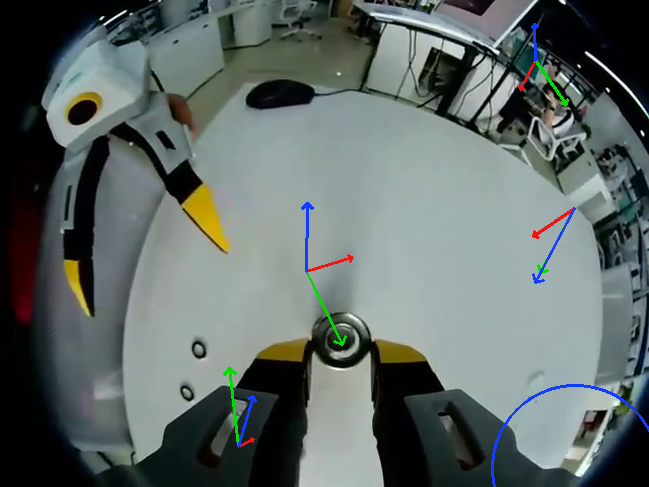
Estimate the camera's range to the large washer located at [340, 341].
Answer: ~12.4 centimetres.
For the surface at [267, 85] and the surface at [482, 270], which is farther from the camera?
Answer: The surface at [267, 85].
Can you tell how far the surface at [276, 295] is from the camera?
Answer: ~19.3 centimetres.
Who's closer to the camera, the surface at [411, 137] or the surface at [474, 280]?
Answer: The surface at [474, 280].
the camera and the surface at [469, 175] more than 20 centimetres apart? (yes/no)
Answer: Yes.
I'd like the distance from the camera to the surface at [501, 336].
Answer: ~19.3 centimetres.
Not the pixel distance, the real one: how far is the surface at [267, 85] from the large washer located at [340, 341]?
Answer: ~35.8 centimetres.
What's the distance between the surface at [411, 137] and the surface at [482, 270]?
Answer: ~21.5 centimetres.
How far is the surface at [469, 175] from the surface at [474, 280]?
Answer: ~16.6 centimetres.
